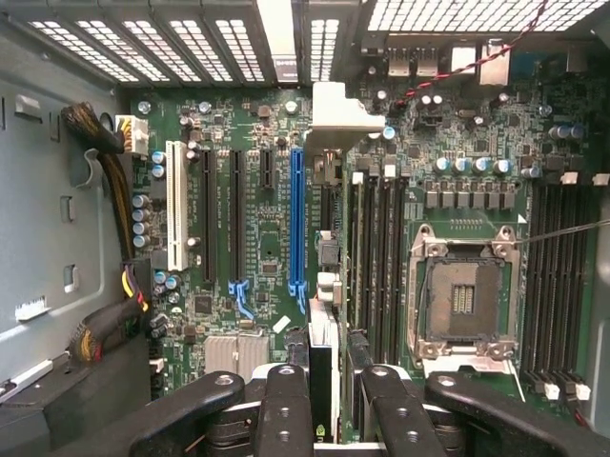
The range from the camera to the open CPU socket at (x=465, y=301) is 0.261 metres.
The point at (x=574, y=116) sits 0.251 metres from the camera.
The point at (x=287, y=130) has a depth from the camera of 0.255 metres.
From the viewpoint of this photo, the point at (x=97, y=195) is 0.232 metres away.
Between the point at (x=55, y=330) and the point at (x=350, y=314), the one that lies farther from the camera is the point at (x=350, y=314).
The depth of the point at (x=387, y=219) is 0.256 metres.
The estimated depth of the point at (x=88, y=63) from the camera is 0.207 metres.
